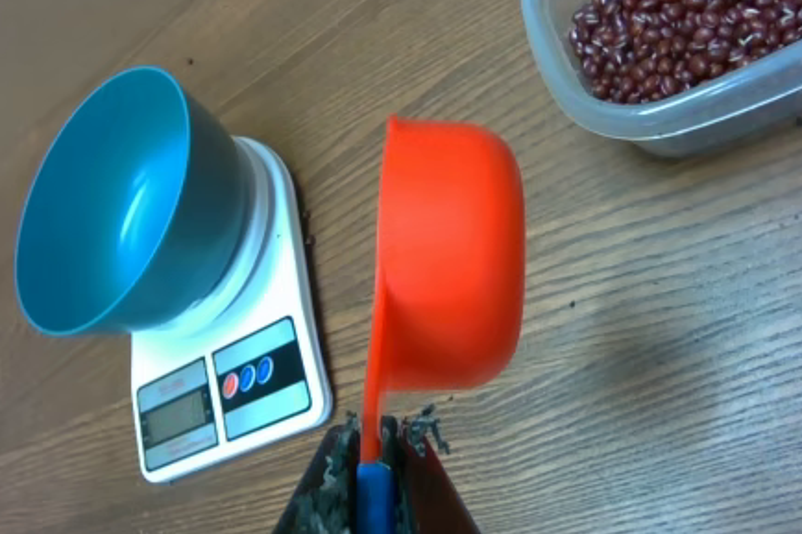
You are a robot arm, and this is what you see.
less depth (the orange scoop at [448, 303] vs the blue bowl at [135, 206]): orange scoop
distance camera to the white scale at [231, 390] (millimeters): 359
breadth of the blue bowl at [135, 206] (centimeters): 16
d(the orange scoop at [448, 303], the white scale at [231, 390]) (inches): 12
